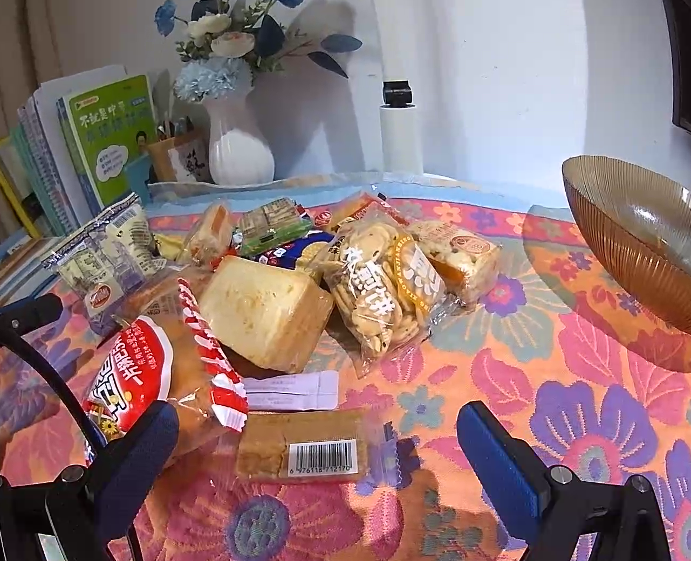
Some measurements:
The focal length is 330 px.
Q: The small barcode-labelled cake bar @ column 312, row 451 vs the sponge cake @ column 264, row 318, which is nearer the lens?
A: The small barcode-labelled cake bar.
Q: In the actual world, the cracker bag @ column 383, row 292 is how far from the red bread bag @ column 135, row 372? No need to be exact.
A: Approx. 5 in.
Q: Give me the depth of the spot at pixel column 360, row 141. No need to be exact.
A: Approx. 18 in.
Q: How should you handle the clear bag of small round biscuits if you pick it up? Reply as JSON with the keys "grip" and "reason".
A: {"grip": "gentle, without squeezing hard", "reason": "the biscuits inside could break"}
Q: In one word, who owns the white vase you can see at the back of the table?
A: Unknown
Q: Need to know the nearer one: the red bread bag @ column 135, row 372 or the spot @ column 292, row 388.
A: The red bread bag.
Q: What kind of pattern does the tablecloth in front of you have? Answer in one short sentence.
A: It has a colourful pattern of large flowers and leaves.
